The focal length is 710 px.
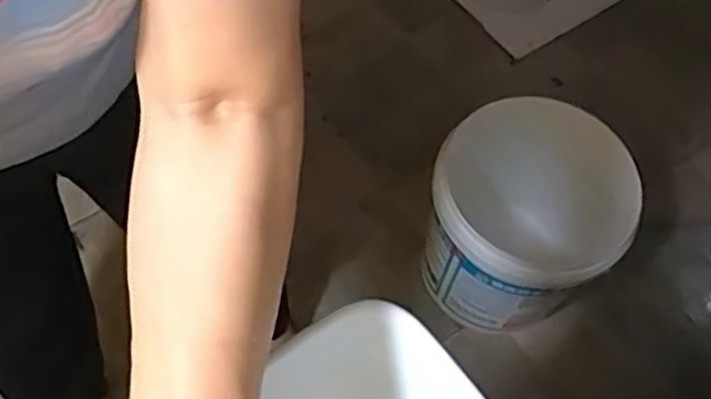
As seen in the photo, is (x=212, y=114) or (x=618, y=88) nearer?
(x=212, y=114)

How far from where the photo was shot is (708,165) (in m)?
1.584

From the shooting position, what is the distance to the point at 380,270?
1.433 meters

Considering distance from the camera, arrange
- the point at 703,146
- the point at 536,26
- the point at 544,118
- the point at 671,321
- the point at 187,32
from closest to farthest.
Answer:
1. the point at 187,32
2. the point at 544,118
3. the point at 671,321
4. the point at 703,146
5. the point at 536,26

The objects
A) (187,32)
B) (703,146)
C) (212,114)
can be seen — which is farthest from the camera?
(703,146)

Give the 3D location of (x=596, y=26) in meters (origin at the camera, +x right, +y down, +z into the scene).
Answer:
(0.594, -0.427, 1.747)

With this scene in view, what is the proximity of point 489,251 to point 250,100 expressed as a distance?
30.71 inches

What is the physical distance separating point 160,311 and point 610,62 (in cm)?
157.6

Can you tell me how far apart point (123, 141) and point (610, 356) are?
1016mm

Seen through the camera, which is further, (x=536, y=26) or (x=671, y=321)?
(x=536, y=26)

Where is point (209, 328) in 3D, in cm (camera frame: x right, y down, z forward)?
(-6.6, 5.8, 32.0)

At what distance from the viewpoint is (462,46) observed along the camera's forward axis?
1.666 meters

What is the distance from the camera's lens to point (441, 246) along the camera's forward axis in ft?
4.009

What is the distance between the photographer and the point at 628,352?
1.347 m

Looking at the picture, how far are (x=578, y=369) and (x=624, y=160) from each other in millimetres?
418

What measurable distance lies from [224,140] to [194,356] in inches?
3.88

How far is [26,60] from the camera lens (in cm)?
30.3

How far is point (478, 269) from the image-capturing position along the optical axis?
1.132 m

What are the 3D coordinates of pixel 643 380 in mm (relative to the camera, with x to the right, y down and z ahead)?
(536, 337, 1316)

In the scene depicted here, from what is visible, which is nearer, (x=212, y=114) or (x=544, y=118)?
(x=212, y=114)

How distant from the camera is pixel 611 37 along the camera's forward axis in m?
1.746

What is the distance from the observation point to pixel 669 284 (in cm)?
142.2

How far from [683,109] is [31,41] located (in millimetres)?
1647
